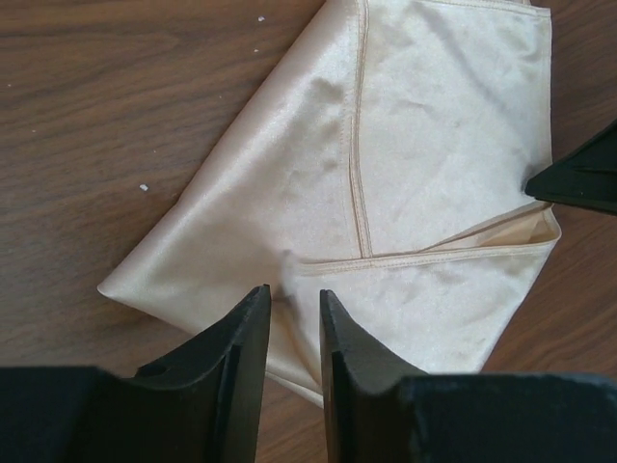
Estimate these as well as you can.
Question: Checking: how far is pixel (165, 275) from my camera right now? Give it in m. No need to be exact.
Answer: around 0.18 metres

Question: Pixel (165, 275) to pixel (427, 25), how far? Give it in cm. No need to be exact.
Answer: around 23 centimetres

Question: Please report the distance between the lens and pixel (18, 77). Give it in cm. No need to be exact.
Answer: around 17 centimetres

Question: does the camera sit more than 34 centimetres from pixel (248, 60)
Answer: nope

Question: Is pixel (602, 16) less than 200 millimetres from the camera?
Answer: nope

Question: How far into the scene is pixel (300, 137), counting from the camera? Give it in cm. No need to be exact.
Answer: around 22 centimetres

